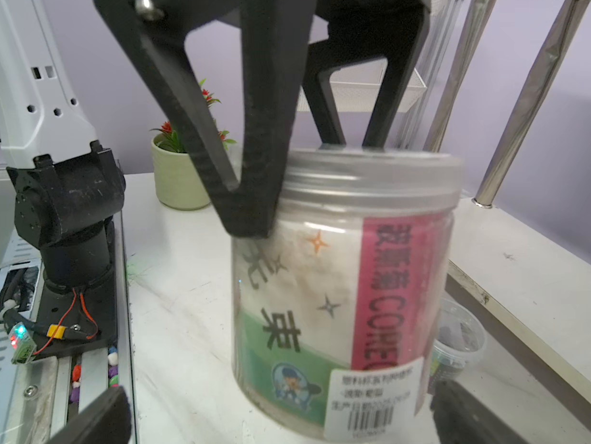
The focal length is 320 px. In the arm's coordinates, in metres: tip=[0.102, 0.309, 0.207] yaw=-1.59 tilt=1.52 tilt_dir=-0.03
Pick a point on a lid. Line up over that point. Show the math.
Lid: at (337, 176)
Where the gripper would land: below the picture
Offset right in the picture ≈ 0.008 m
Offset up in the picture ≈ 0.022 m
Picture right, in the arm's axes = (cos(yaw), sin(yaw)) = (cos(-1.59), sin(-1.59)) = (-0.019, -1.000)
Picture up, in the arm's axes = (-sin(yaw), cos(yaw)) = (1.000, -0.019)
Move = offset right × picture right + offset up × picture up = 0.008 × (-0.019, -1.000) + 0.022 × (1.000, -0.019) = (0.022, -0.008) m
New position = tip + move = (0.102, 0.309) + (0.022, -0.008) = (0.124, 0.301) m
Length of the move = √(0.022² + (-0.008)²) = 0.023 m
Lined up before moving (within 0.02 m)? 0.023 ≥ 0.02, so no
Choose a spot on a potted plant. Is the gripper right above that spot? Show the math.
Potted plant: at (177, 184)
Where the gripper would land: below the picture
Offset right in the picture ≈ -0.140 m
Offset up in the picture ≈ 0.387 m
Picture right, in the arm's axes = (cos(yaw), sin(yaw)) = (cos(-1.59), sin(-1.59)) = (-0.019, -1.000)
Picture up, in the arm's axes = (-sin(yaw), cos(yaw)) = (1.000, -0.019)
Move = offset right × picture right + offset up × picture up = -0.140 × (-0.019, -1.000) + 0.387 × (1.000, -0.019) = (0.390, 0.133) m
New position = tip + move = (0.102, 0.309) + (0.390, 0.133) = (0.492, 0.442) m
Length of the move = √(0.390² + 0.133²) = 0.412 m
Lined up (within 0.02 m)? 0.412 ≥ 0.02, so no
